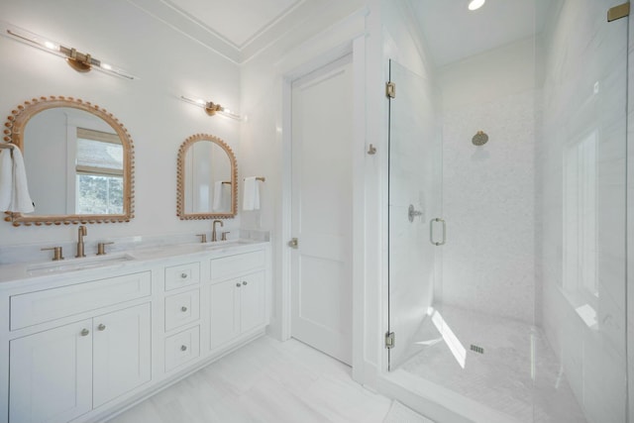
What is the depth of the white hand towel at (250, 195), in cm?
212.1
